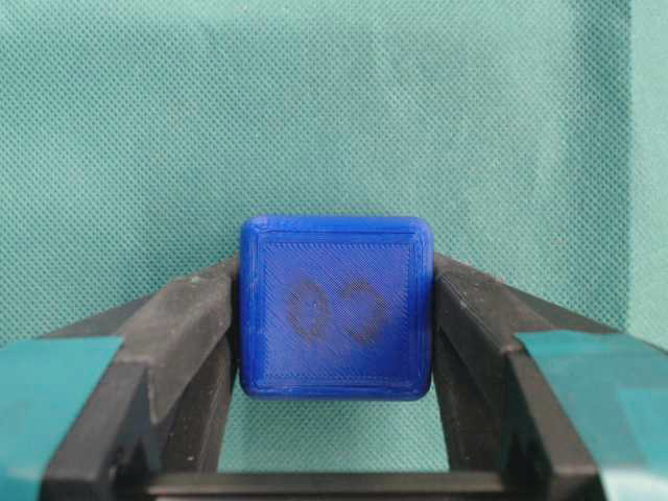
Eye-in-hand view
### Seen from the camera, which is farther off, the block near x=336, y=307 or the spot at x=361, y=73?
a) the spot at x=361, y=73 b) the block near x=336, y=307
a

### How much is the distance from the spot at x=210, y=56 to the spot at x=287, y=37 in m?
0.020 meters

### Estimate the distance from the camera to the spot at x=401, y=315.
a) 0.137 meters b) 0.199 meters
a

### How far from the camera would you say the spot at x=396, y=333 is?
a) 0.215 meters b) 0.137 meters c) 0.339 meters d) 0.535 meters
b

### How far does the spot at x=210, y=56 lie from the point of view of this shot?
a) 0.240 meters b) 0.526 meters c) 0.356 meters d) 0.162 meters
d

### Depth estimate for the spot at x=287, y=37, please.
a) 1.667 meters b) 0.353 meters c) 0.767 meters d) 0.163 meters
d

